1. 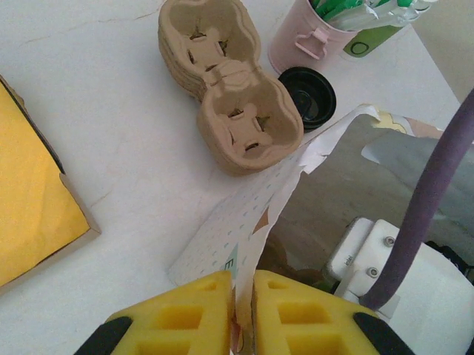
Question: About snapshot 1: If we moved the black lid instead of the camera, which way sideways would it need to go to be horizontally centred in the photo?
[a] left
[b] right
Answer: [a] left

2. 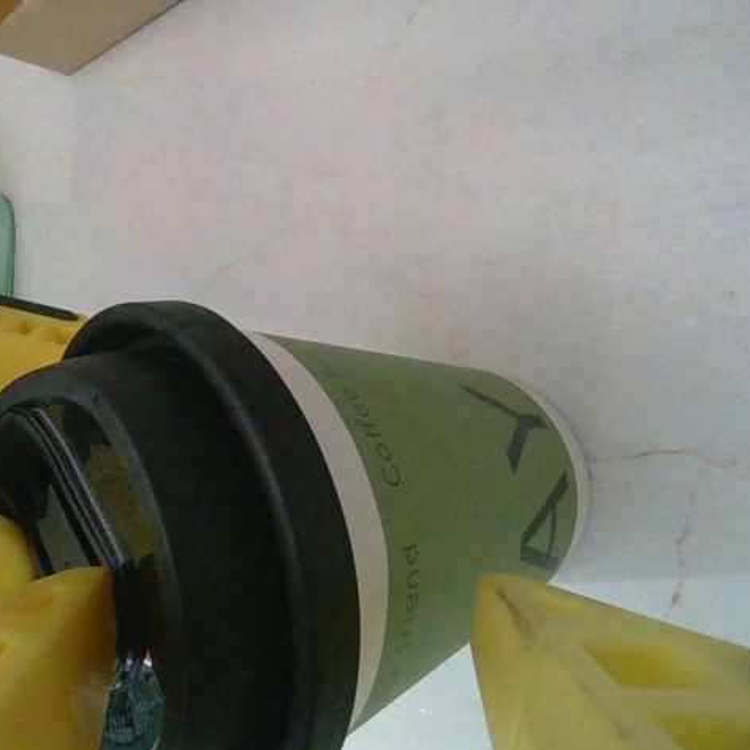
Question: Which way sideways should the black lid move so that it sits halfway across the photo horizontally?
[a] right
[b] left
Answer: [a] right

